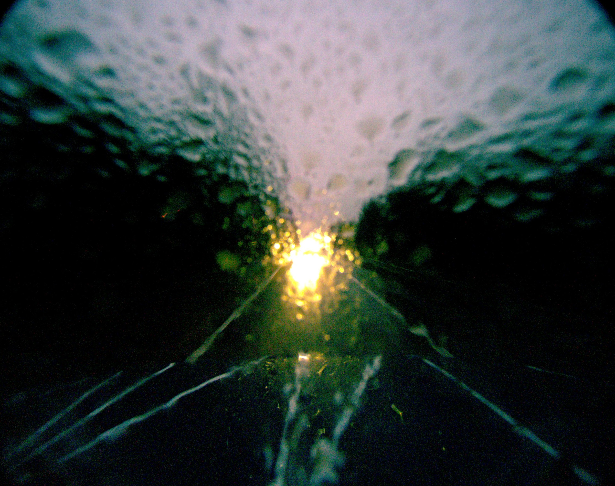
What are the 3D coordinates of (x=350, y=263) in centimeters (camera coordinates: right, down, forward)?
(286, 140, 1480)

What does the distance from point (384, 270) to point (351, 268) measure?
1752 millimetres

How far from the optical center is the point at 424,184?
24896mm

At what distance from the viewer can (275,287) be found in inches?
315

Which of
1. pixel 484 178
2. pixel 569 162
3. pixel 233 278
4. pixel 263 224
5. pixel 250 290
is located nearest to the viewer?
pixel 250 290

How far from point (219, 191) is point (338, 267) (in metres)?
13.1

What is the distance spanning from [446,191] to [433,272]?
1431 centimetres

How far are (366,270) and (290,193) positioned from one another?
52.5 ft

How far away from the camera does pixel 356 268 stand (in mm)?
12282

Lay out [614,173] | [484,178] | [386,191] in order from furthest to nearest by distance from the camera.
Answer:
[386,191]
[484,178]
[614,173]

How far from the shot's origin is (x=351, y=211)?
9.19ft

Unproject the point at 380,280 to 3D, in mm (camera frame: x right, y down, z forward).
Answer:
(2861, 1478, 8812)

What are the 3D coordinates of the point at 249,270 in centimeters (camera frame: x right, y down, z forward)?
(-361, 174, 1380)

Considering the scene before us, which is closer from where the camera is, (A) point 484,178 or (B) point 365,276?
(B) point 365,276

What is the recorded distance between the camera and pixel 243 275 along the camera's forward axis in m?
12.0

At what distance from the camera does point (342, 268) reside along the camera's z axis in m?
12.4

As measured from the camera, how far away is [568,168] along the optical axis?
46.6 feet

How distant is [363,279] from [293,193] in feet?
58.8

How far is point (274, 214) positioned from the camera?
53.7 metres

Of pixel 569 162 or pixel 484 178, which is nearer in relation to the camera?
pixel 569 162

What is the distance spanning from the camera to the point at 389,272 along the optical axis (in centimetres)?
1093

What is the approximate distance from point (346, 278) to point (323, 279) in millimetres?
1004

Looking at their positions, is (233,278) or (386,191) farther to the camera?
(386,191)
